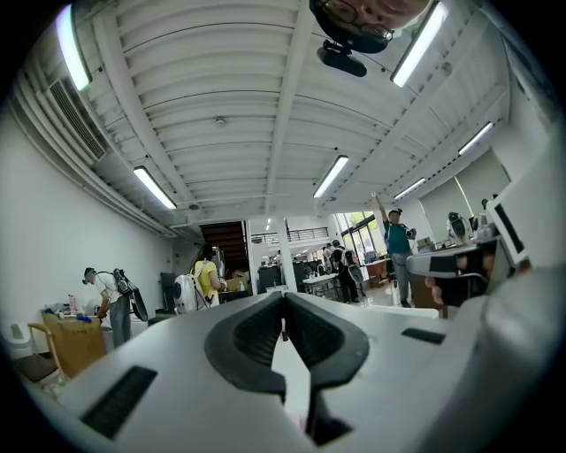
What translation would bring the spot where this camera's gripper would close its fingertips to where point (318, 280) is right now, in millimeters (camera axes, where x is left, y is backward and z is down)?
(-939, -3038, 1295)

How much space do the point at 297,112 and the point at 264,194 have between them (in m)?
1.829

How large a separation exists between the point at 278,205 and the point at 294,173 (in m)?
1.348

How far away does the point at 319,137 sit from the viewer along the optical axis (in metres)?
1.799

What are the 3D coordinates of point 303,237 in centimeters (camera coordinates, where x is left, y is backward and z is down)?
(-90.8, -526.9, 44.5)

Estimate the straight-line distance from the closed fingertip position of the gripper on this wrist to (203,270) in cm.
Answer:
171.8

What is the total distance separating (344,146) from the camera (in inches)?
78.81

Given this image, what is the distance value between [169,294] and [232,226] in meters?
2.800

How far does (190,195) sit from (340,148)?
3046 mm

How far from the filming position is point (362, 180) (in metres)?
3.118

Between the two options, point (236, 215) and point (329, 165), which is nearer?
point (329, 165)

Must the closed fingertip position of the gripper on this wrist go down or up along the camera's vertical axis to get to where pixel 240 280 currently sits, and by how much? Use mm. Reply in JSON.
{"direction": "down", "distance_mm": 1169}

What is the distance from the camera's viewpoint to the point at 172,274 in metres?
3.374

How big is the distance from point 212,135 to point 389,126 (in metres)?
2.784

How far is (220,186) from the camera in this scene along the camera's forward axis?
8.246 ft

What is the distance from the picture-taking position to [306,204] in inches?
156.79

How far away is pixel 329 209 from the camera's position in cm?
420.6

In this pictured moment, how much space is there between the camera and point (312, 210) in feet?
13.423

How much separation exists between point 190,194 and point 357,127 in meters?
3.309

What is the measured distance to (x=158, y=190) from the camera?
1650 mm

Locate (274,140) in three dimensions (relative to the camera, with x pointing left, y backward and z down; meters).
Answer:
(0.089, -1.645, -1.188)

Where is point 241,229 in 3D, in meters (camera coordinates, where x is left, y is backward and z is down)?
(1.216, -4.036, 0.097)

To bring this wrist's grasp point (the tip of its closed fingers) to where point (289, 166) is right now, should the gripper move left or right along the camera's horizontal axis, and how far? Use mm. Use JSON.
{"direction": "right", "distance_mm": 151}

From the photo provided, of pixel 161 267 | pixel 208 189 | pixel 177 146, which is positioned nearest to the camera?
pixel 177 146

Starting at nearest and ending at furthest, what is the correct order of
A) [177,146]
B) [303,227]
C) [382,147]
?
[177,146]
[382,147]
[303,227]
